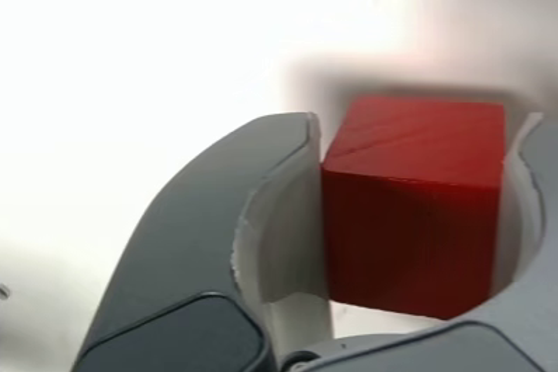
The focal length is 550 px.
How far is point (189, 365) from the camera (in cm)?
6.6
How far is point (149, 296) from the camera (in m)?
0.075
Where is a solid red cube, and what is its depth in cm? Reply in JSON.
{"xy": [412, 163], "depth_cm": 11.9}
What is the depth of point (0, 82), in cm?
21.0
